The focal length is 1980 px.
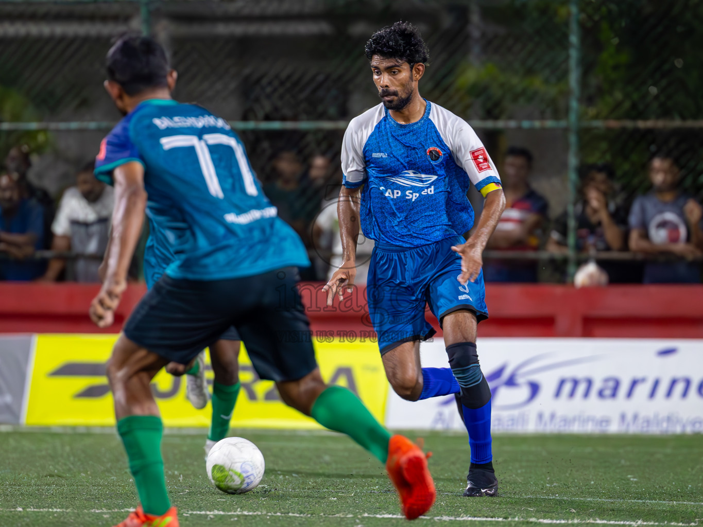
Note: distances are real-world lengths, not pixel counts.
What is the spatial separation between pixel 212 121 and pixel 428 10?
582 inches

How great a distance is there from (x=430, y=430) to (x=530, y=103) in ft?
13.9

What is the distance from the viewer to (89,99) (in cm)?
2407

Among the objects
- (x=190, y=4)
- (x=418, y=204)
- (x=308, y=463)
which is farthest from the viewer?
(x=190, y=4)

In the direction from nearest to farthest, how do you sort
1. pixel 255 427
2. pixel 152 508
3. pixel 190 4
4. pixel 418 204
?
pixel 152 508, pixel 418 204, pixel 255 427, pixel 190 4

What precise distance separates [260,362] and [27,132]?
50.6 ft

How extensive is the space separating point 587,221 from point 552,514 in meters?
11.3

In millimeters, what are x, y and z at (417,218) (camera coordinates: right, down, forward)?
(379, -259, 11382)

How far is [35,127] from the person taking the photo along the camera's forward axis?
2146 centimetres

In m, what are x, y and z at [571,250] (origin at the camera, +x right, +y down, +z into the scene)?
(2.24, -0.13, 20.07)

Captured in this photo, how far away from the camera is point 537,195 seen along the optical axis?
20310 millimetres

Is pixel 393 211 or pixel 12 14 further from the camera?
pixel 12 14

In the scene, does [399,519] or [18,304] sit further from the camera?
[18,304]

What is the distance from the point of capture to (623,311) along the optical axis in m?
19.8

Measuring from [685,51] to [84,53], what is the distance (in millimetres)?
7197

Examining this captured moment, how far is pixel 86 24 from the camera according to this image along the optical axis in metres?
24.0

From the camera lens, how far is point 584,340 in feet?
62.4

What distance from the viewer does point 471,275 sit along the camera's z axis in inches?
401

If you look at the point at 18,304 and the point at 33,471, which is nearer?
the point at 33,471

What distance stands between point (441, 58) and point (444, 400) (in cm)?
437

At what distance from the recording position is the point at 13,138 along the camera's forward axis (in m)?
22.8

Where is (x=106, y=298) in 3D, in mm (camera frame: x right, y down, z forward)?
(-935, 134, 7544)

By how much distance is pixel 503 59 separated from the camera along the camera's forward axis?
69.8 feet
